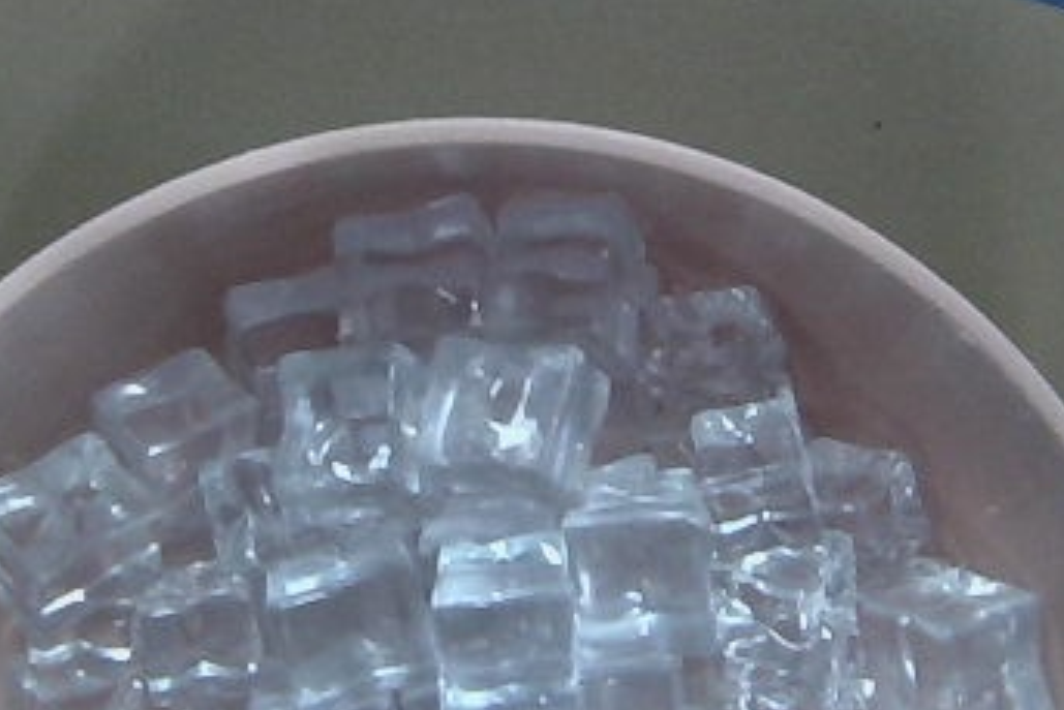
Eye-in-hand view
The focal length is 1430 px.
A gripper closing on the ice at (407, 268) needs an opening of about 2.4 cm.
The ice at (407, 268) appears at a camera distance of 22.7 cm.
